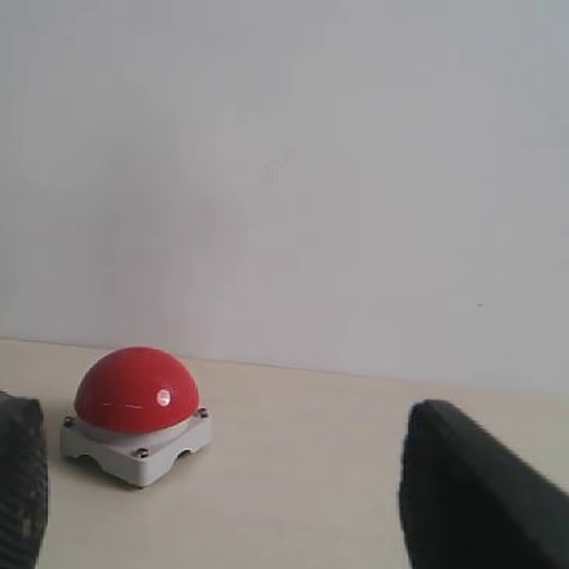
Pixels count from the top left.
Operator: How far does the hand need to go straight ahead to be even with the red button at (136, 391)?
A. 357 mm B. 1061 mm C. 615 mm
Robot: A. 357 mm
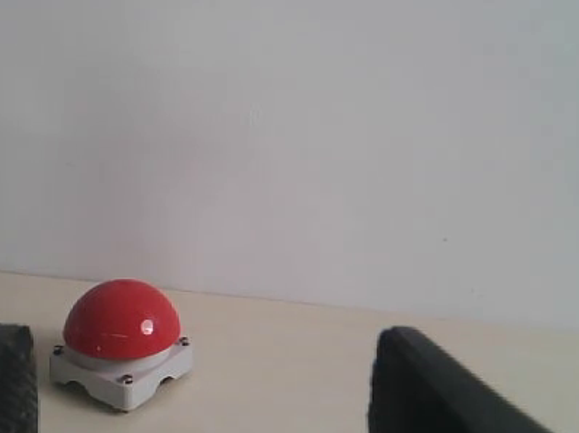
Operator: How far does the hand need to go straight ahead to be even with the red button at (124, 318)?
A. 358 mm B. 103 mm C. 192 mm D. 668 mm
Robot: A. 358 mm
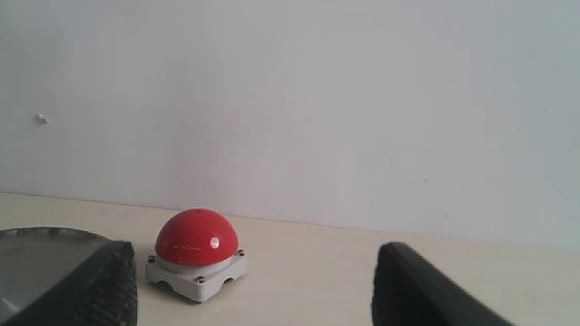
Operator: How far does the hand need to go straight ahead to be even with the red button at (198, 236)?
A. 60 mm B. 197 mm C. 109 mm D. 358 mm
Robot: D. 358 mm
